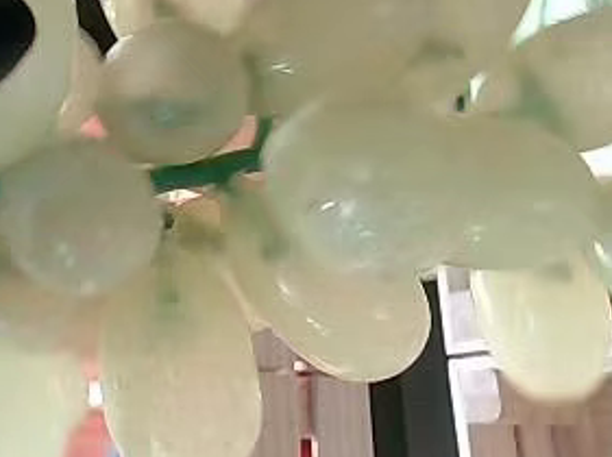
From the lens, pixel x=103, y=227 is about 9.7 cm away.
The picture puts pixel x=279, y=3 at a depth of 10.9 cm.
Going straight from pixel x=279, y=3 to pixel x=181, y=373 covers 6.1 cm.
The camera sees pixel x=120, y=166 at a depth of 10.0 cm.
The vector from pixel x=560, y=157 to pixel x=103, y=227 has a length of 6.3 cm.
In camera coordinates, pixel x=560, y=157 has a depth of 9.4 cm.
